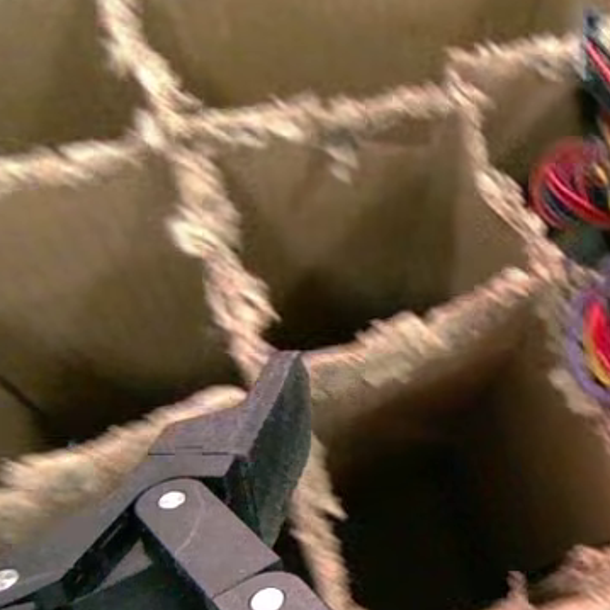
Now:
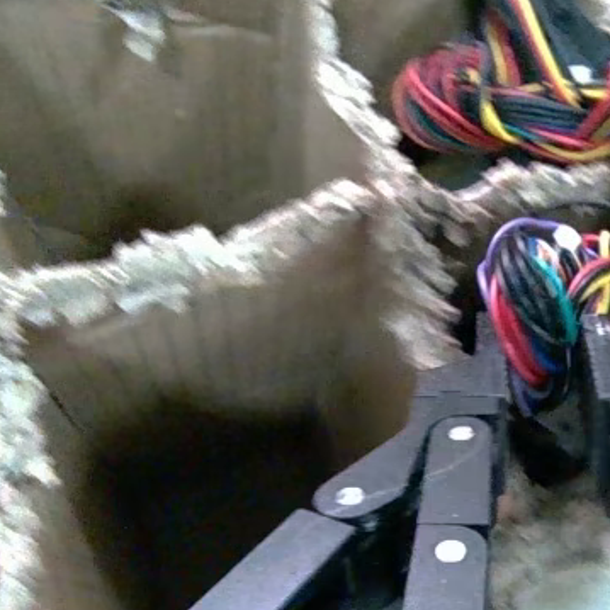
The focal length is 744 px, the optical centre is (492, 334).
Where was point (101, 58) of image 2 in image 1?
[304, 182]
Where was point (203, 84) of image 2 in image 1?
[378, 192]
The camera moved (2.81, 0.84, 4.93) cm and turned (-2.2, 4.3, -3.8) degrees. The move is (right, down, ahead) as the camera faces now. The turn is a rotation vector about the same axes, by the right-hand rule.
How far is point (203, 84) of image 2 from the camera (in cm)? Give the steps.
In image 1: (378, 192)
Lens distortion: small
Corrected for the turn = (378, 192) rotated by (2.2, -4.3, 3.8) degrees = (330, 151)
Disparity in x = 330 − 203 = 127 px
Pixels from centre = 330 − 492 = -162 px
Depth = (focal length × move right − pixels from centre × move ahead) / disparity = (744 × 2.81 − (-162) × 4.93) / 127 = (2090.64 − (-798.66)) / 127 = 2889.3 / 127 = 22.8 cm
